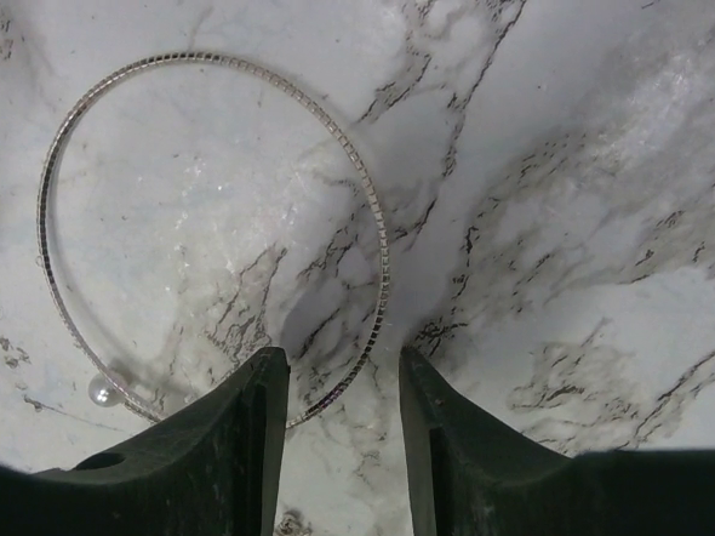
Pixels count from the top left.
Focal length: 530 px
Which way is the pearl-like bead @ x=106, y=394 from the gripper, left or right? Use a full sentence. In this image, the pearl-like bead @ x=106, y=394 sits on the gripper's left.
